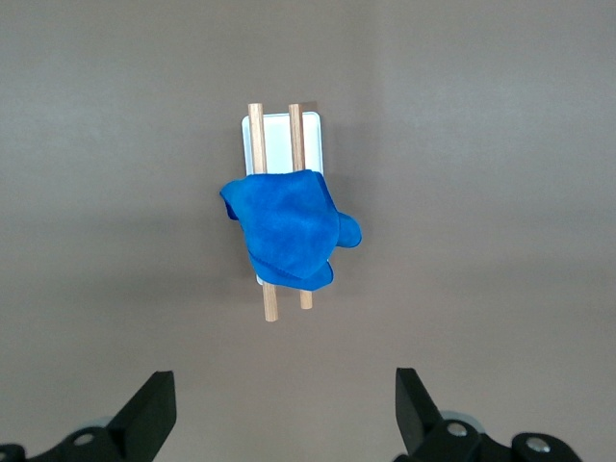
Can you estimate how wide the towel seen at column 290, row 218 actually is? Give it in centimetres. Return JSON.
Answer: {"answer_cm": 11.6}
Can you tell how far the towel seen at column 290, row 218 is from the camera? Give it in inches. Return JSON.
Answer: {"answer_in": 15.7}
